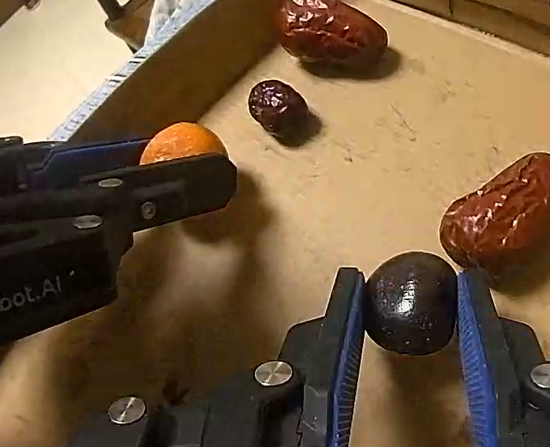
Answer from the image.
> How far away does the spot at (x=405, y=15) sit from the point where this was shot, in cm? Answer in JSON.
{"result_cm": 19.6}
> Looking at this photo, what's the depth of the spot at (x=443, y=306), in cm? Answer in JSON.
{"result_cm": 10.9}
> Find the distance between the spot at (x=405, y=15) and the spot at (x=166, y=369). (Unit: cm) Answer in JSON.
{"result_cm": 17.4}
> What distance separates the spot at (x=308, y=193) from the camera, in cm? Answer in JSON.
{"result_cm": 16.9}
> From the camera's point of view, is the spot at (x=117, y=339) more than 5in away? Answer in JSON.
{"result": true}
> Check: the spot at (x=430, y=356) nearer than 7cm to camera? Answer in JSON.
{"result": false}
